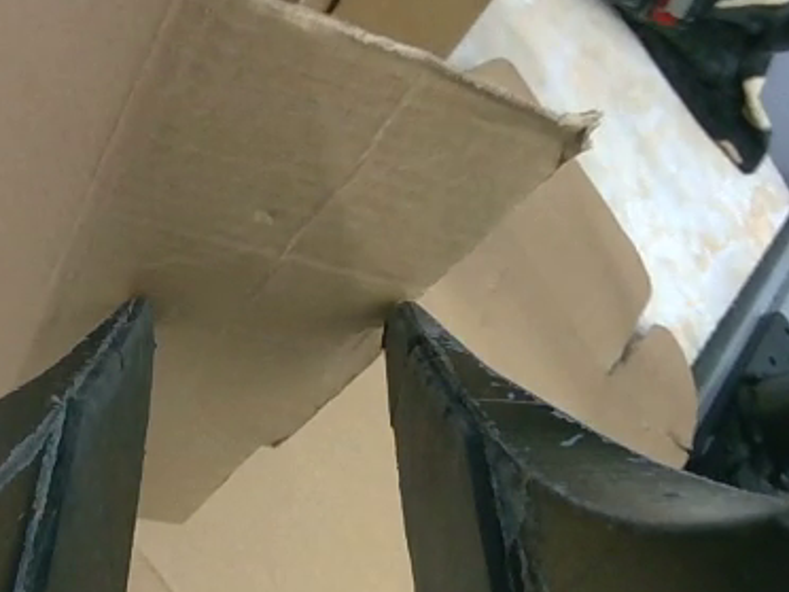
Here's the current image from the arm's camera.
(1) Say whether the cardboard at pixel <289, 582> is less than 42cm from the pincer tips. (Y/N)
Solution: Y
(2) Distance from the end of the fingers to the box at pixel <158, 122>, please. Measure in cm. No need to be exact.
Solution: 5cm from the fingertips.
